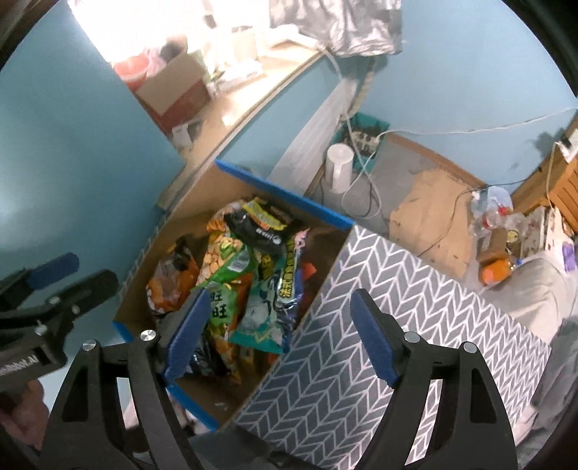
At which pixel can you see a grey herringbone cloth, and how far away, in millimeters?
(390,300), 297 millimeters

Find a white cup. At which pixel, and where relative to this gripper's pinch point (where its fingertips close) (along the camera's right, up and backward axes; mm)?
[339,168], offset (257, 318, -789)

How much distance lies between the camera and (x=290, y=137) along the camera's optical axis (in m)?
0.754

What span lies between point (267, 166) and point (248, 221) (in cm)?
50.3

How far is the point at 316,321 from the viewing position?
0.309 meters

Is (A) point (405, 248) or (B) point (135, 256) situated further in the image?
(A) point (405, 248)

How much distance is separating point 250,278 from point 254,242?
0.224 feet

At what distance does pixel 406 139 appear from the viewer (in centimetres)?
110.9

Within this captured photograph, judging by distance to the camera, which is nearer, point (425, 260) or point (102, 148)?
point (102, 148)

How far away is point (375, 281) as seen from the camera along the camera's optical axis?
0.313 metres

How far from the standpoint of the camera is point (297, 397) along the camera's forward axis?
0.882 feet

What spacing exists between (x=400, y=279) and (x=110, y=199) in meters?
0.501

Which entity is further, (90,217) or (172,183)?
(172,183)

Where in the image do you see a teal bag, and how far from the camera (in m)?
(260, 318), 0.236 m

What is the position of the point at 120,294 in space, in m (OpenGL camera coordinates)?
(-0.352, -0.135, -0.384)

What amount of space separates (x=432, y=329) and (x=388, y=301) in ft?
0.308

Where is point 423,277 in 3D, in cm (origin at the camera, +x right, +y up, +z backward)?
(22.9, -7.1, -29.6)

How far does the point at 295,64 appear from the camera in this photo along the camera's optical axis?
1.668ft

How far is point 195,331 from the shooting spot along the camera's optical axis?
0.296 feet

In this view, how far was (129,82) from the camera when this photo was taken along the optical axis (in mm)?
285
